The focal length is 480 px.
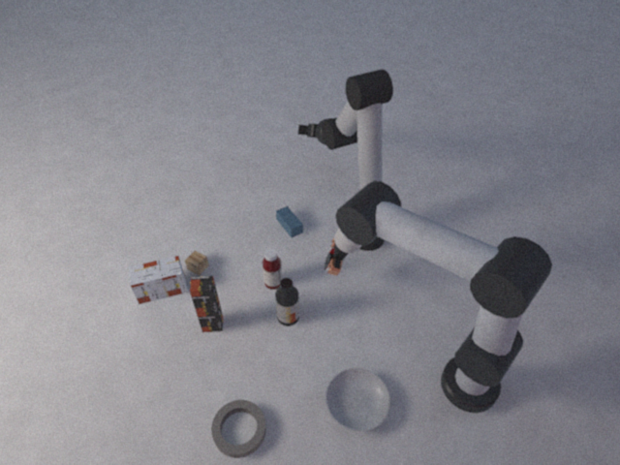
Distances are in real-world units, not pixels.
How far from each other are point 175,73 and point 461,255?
62.76 inches

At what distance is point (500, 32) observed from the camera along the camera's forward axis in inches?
88.40

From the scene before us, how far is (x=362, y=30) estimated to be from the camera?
7.402 feet

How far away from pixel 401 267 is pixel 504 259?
1.742ft

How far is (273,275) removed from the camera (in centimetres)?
119.6

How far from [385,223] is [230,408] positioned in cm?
50.8

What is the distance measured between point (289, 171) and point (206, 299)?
2.080ft

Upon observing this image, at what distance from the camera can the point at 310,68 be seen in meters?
2.02

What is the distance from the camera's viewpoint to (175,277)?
117.8cm

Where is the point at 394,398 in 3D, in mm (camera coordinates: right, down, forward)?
(186, 365, 1044)

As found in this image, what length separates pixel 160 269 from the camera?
3.875 feet

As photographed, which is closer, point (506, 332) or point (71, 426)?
point (506, 332)

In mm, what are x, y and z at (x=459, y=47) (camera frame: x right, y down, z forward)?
(673, -830, 2141)

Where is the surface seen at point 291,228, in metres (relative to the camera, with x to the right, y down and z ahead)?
(-0.053, -0.012, 1.338)

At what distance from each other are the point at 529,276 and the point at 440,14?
2.03 metres

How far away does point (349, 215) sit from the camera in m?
0.94

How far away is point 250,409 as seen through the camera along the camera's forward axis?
100.3 cm

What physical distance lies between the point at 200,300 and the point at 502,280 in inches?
24.92

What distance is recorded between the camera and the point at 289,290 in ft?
3.54
